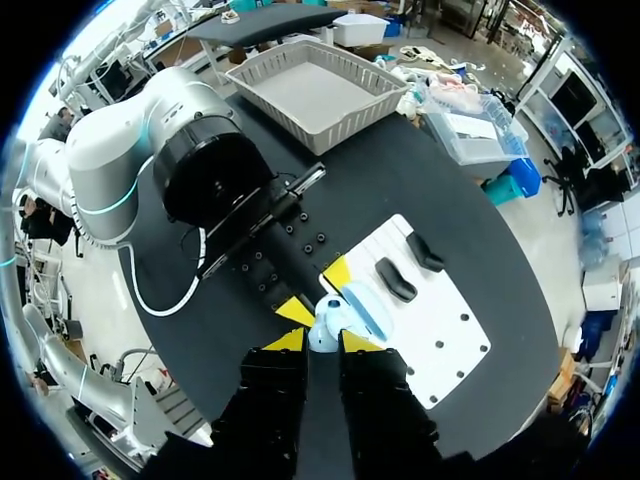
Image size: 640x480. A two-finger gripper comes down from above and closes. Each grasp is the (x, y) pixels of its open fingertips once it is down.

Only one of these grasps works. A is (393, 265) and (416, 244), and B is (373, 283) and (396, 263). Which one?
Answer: B

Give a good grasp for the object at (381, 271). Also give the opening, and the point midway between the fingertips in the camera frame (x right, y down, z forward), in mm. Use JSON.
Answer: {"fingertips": [[378, 292], [403, 270]], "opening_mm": 48, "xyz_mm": [93, 42, 282]}

